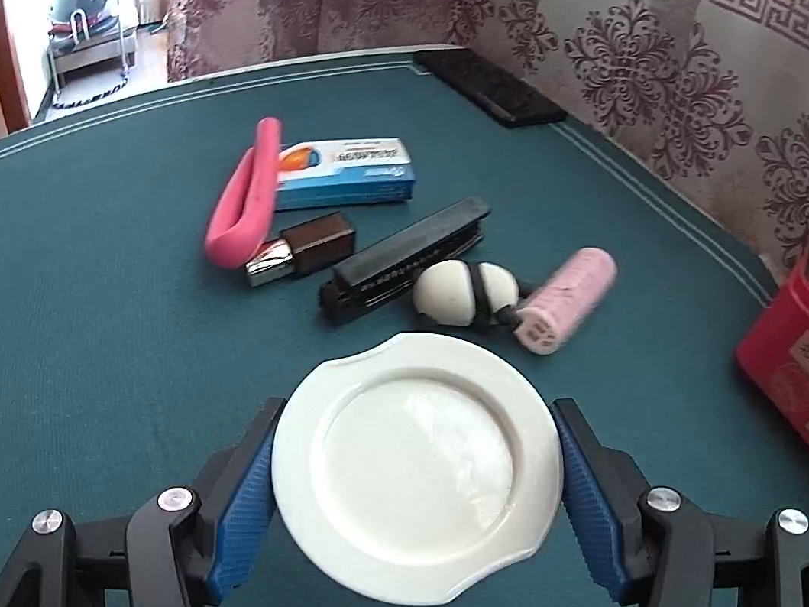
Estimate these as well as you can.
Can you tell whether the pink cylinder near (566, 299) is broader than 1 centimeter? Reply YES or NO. YES
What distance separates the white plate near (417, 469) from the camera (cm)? ~9.9 centimeters
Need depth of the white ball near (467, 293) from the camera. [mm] ~212 millimeters
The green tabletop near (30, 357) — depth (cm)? ~17.3 centimeters
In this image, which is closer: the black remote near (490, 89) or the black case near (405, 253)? The black case
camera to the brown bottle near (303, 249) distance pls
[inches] ~8.9 inches
